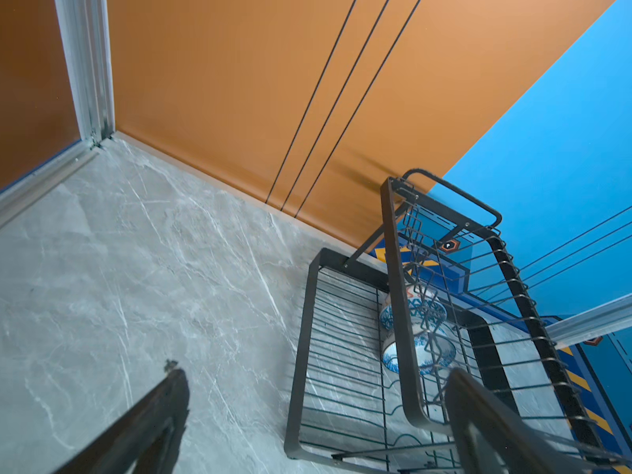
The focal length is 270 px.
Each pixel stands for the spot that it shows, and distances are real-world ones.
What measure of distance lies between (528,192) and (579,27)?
245 millimetres

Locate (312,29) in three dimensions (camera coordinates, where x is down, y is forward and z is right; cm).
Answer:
(-27.6, 37.3, -0.4)

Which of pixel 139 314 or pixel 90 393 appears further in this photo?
pixel 139 314

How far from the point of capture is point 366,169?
0.510 m

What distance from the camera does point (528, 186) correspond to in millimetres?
486

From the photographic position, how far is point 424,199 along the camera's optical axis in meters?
0.374

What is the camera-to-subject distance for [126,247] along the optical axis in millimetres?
396

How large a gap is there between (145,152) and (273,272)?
323 mm

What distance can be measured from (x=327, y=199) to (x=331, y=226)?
0.248ft

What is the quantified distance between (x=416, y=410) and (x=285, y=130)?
0.436 meters

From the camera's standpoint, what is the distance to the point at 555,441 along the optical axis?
260mm

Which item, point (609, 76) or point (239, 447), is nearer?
point (239, 447)

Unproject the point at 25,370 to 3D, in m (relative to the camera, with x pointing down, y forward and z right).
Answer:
(0.130, 0.284, -0.304)

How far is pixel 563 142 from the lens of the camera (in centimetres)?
42.4

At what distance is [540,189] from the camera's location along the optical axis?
48.6 cm

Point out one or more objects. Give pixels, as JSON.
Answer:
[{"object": "blue geometric bowl", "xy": [386, 318]}]

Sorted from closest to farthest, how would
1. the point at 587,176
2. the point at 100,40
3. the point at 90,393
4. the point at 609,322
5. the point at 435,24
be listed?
the point at 90,393 < the point at 435,24 < the point at 100,40 < the point at 587,176 < the point at 609,322

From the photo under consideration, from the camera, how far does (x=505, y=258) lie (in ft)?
1.222
